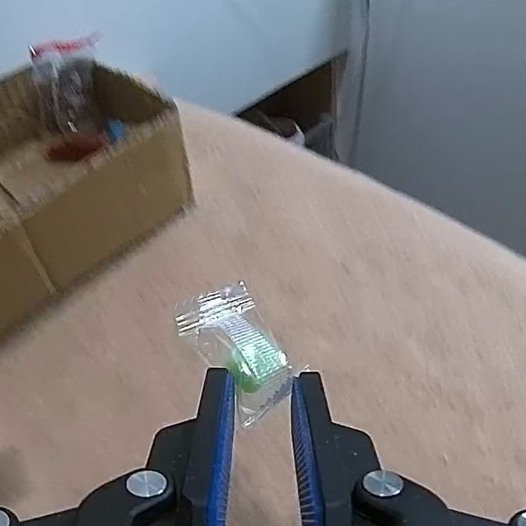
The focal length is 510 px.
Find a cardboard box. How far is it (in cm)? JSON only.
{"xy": [104, 199], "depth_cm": 24.1}
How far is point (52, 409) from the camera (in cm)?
20.7
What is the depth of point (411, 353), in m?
0.21
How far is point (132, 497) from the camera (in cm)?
7.5
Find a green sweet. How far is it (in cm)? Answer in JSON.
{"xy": [240, 347], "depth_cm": 12.8}
